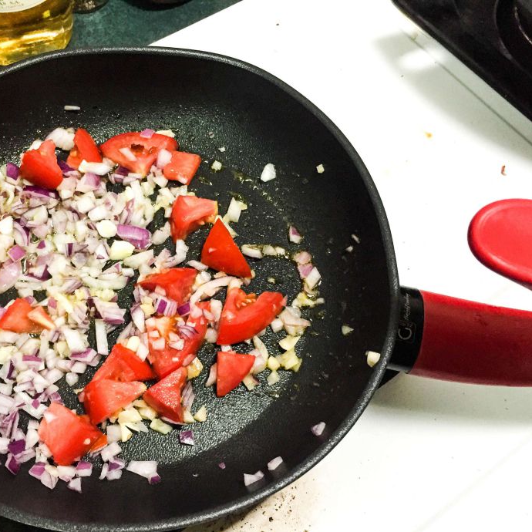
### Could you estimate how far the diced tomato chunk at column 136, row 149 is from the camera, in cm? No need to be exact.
Estimated at 50 cm.

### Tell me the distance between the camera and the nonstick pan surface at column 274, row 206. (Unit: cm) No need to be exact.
49 cm.

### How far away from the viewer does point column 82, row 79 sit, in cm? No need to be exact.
Depth: 49 cm.

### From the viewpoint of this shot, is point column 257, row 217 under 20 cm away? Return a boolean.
false

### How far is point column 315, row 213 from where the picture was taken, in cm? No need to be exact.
I'd say 48 cm.

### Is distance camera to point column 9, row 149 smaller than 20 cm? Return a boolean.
false

